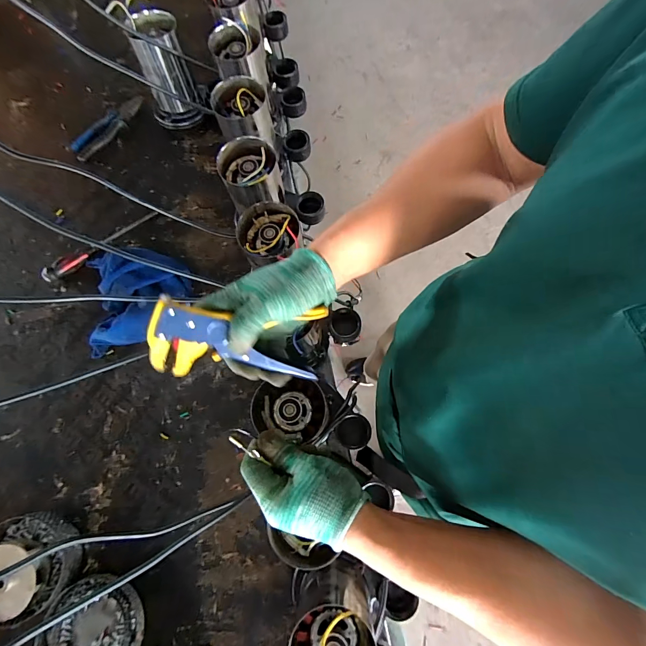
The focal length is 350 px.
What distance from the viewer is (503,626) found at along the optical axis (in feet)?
0.890

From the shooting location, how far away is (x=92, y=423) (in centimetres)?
59.1

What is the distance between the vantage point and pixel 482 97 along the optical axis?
1.815 metres

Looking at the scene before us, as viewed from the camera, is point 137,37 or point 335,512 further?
point 137,37

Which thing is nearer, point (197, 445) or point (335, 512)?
point (335, 512)

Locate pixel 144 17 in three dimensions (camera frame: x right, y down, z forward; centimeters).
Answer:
(-31.2, -53.4, 61.4)

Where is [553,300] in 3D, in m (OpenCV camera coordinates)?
(0.136, -0.013, 0.204)

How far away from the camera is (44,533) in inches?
21.07

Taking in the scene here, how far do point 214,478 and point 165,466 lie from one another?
0.277 ft

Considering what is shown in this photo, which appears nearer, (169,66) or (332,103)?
(169,66)

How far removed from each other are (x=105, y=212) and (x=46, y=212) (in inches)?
4.80

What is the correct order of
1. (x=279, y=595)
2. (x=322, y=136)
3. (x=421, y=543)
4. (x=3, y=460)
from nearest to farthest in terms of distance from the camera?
(x=421, y=543) → (x=279, y=595) → (x=3, y=460) → (x=322, y=136)

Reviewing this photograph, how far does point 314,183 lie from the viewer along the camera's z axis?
61.69 inches

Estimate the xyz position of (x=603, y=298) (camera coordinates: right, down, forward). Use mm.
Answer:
(140, -12, 172)

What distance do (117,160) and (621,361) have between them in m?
0.874

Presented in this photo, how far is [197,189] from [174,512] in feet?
1.944

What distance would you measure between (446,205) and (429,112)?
171.9cm

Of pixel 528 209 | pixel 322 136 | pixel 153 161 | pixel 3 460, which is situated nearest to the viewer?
pixel 528 209

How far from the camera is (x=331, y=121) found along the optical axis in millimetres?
1683

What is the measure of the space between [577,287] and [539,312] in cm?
2.7

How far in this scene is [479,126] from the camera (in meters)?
0.349

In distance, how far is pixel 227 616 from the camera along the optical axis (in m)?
0.512

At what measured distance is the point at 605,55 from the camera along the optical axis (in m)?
0.225
